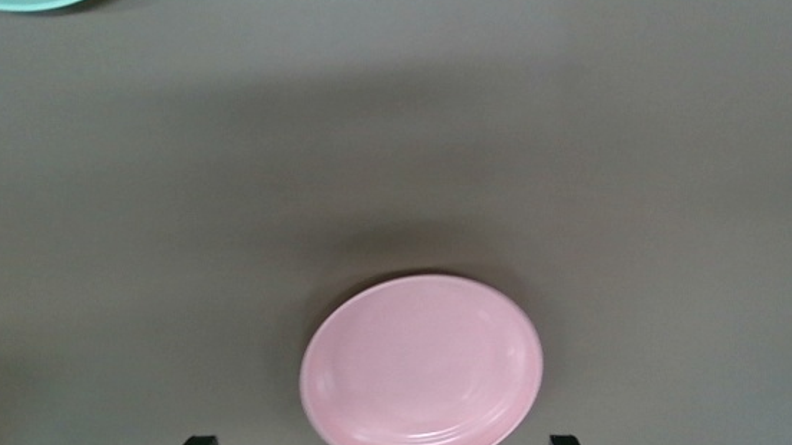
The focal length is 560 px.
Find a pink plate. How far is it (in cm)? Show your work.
Position in the image: (423, 368)
Endpoints: (302, 373), (541, 373)
Size in pixels = 541 - 302 = 239 px
Real size ~ 19.7 cm
Depth = focal length * real size / size in pixels = 560 * 19.7 / 239 = 46.2 cm
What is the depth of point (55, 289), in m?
0.412
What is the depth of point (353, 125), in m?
0.388
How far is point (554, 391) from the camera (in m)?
0.507
